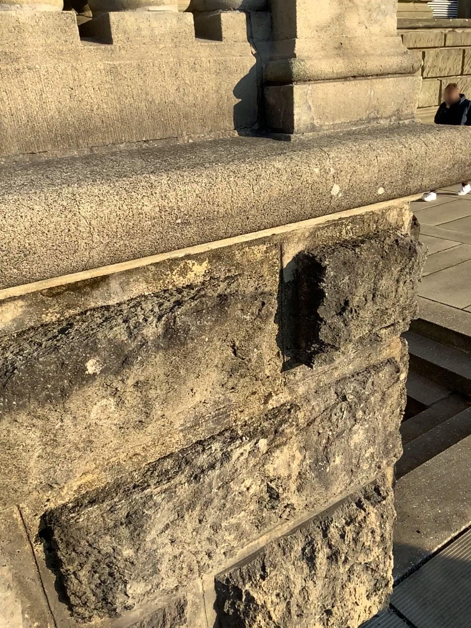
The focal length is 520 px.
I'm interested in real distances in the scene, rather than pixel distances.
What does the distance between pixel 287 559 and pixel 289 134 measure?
1185 mm

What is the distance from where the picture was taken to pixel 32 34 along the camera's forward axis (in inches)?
37.9

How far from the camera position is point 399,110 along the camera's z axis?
132 cm

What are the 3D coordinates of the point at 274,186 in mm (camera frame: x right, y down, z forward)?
(79, -238, 1028)

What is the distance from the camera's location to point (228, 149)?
1.07 metres

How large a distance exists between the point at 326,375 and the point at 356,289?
0.29 m

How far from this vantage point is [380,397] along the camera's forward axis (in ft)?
5.27

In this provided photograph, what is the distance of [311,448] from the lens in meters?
1.44

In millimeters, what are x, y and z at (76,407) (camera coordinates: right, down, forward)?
(-280, 177, 923)

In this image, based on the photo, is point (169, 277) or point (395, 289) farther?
point (395, 289)

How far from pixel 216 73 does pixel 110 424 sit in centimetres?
79

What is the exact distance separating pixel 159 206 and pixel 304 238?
48 cm

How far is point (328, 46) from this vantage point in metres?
1.19

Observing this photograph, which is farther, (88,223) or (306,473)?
(306,473)

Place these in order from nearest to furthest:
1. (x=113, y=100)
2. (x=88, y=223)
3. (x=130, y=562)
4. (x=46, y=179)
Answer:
(x=88, y=223)
(x=46, y=179)
(x=113, y=100)
(x=130, y=562)

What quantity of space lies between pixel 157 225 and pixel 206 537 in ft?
2.60

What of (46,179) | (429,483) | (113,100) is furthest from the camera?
(429,483)

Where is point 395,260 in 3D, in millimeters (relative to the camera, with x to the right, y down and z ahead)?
(420, -123, 1364)

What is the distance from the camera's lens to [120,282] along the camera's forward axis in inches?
41.5

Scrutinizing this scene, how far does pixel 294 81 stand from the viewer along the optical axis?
1157 millimetres

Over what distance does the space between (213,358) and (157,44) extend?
67 centimetres

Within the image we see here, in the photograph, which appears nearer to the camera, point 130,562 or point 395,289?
point 130,562

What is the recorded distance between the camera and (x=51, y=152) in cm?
102
